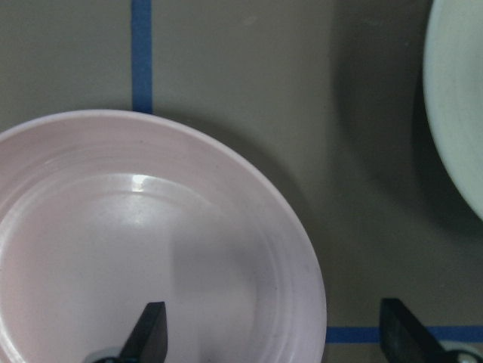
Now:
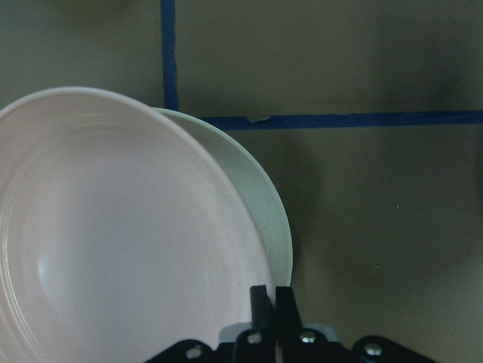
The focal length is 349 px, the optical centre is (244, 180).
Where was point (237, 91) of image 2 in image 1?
out of view
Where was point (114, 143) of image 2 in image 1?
out of view
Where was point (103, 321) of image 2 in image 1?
out of view
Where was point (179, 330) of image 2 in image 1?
out of view
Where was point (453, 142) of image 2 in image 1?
out of view
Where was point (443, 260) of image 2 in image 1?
out of view
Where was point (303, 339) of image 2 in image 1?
on the gripper
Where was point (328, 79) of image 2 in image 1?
out of view
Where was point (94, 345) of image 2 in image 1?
out of view
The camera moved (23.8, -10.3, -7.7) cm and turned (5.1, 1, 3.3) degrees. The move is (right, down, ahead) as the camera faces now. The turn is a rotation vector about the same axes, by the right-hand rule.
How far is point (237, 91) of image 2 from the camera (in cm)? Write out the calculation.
In image 1: out of view, so can't triangulate
Depth: about 25.3 cm
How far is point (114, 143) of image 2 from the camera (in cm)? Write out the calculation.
In image 1: out of view, so can't triangulate
Depth: about 17.8 cm
